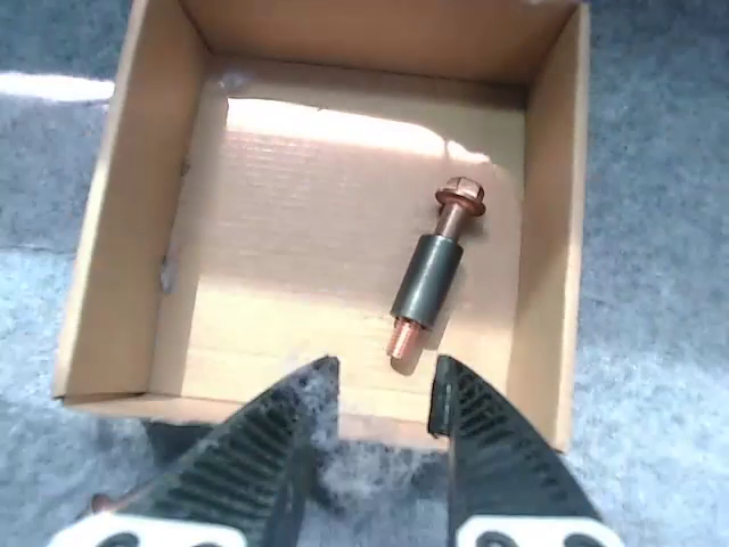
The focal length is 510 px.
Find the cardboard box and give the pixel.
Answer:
(97, 275)

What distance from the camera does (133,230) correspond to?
0.179 meters

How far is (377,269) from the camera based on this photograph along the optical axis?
207mm

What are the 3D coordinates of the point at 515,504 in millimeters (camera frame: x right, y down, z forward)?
(21, 35, 79)

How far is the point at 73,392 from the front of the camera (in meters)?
0.152

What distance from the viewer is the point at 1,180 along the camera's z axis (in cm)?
21.4

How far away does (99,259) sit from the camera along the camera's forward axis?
16.0cm

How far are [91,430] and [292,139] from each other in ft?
0.454

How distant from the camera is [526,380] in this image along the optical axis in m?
0.180

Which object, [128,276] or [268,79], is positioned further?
[268,79]

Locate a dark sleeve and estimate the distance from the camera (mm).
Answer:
(431,275), 190 mm

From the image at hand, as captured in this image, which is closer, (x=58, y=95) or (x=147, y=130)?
(x=147, y=130)

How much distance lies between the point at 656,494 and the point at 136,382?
0.199m

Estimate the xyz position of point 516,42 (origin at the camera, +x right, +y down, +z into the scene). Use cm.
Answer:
(5.3, -8.8, 19.6)

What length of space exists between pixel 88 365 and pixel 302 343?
73 mm

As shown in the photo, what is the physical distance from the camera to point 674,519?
194 millimetres

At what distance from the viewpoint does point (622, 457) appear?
19.7 cm

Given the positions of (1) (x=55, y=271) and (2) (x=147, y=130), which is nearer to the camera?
(2) (x=147, y=130)

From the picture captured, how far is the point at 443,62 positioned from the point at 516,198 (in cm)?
6.4
